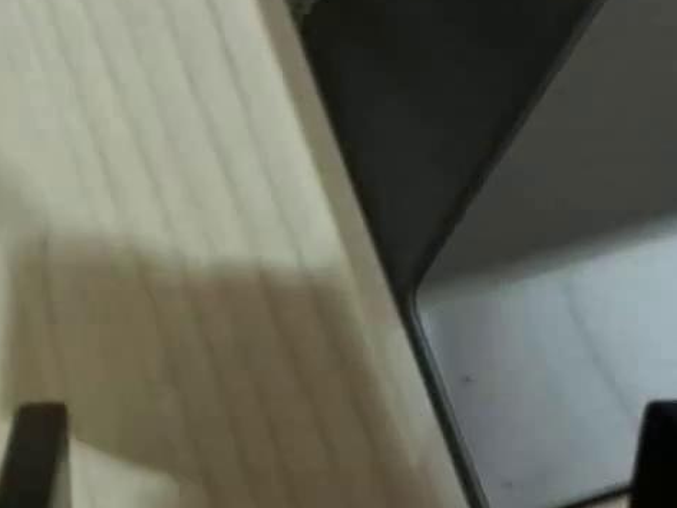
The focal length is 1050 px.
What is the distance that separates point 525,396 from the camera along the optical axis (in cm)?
29.0

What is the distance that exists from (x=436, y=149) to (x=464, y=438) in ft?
0.25

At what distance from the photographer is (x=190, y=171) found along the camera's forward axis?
29.5 centimetres

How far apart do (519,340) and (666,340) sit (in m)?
0.04

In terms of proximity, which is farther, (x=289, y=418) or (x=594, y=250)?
(x=594, y=250)

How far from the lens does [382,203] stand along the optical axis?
29.5 cm

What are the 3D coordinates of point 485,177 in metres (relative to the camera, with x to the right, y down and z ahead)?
(0.034, -0.018, 0.260)

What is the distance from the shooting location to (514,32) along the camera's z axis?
0.24 metres

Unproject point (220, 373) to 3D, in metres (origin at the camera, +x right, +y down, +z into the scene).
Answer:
(-0.031, 0.032, 0.278)

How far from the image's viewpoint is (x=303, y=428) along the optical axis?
27.6cm

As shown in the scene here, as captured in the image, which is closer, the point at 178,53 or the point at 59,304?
the point at 59,304

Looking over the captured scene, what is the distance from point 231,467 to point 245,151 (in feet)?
0.29

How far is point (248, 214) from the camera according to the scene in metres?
0.29

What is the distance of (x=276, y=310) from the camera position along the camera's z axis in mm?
286

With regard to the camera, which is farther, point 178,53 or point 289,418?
point 178,53

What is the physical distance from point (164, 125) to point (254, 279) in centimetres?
5.2

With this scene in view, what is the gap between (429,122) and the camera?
274 mm

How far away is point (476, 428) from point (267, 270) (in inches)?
2.74

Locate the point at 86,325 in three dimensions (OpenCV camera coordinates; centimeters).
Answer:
(-6.8, 1.9, 27.7)

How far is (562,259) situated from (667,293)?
0.096 ft

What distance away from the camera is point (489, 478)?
0.28 metres
